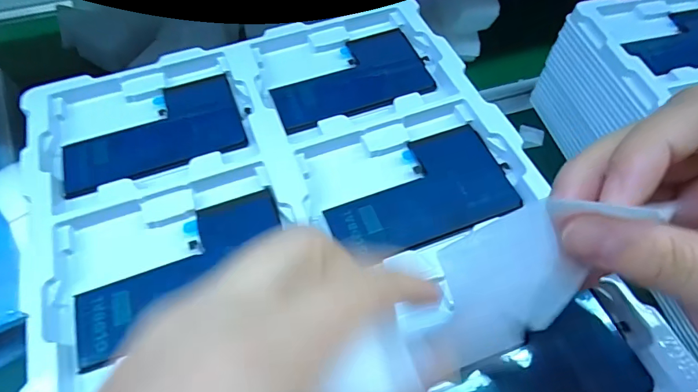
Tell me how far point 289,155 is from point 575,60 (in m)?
0.294

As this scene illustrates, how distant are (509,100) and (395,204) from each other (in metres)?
0.308

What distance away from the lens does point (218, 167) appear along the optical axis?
255 millimetres

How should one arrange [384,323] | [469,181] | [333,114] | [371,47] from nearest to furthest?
[384,323] < [469,181] < [333,114] < [371,47]

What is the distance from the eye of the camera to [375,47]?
0.315 metres

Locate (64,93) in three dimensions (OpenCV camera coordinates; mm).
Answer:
(-187, -68, 282)

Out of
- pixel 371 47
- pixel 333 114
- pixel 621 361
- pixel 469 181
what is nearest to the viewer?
pixel 621 361

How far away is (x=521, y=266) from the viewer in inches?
5.62

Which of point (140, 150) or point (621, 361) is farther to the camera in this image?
point (140, 150)

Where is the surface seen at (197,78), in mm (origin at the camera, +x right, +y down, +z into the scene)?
(-105, -82, 297)

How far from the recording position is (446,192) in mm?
249

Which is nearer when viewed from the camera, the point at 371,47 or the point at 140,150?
the point at 140,150

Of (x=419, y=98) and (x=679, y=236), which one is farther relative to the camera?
(x=419, y=98)

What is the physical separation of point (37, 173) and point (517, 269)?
10.13 inches

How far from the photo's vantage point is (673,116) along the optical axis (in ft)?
0.411

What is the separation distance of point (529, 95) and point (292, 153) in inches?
13.01

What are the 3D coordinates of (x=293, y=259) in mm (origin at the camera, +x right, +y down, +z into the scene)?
(-16, 18, 121)

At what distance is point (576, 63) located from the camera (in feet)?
1.273

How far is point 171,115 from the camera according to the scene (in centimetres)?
28.0

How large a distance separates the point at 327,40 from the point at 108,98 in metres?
0.156

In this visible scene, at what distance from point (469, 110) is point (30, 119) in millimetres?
279

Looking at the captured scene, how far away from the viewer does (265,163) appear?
0.825 feet

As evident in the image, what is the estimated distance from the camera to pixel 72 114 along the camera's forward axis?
28.2cm
